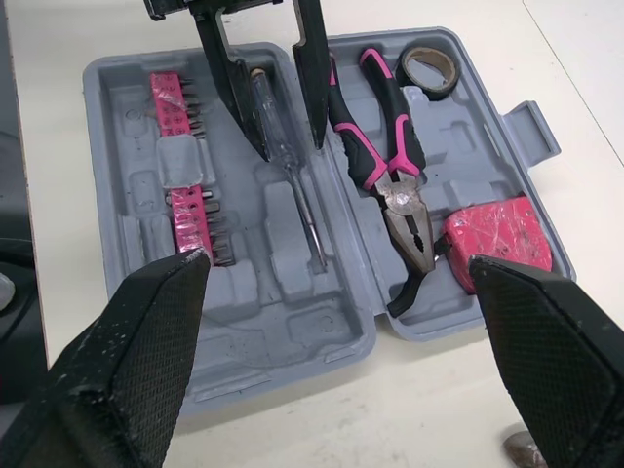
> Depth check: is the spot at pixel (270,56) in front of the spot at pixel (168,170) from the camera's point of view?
No
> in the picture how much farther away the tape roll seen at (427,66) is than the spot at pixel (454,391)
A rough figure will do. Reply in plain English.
That's about 6 cm.
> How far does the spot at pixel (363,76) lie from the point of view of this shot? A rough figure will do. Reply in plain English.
Depth: 26 cm.
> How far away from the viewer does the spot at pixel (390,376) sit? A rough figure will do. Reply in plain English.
Maybe 20 cm.
